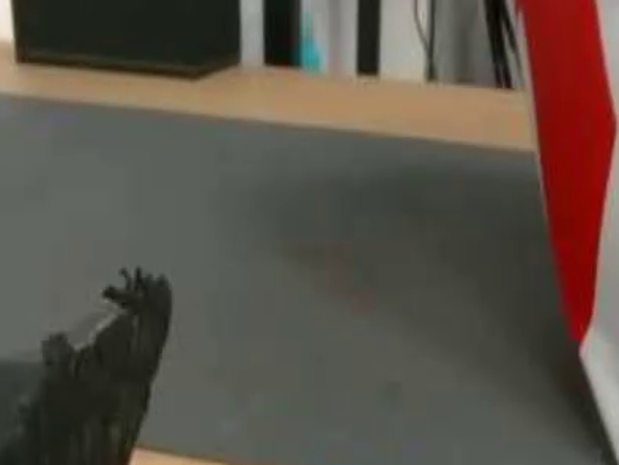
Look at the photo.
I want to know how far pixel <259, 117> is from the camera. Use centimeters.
70.9cm
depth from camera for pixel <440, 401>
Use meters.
0.305m
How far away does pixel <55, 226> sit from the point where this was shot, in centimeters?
46.9cm
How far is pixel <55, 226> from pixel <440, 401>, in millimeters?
261mm
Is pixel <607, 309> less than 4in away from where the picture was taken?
No
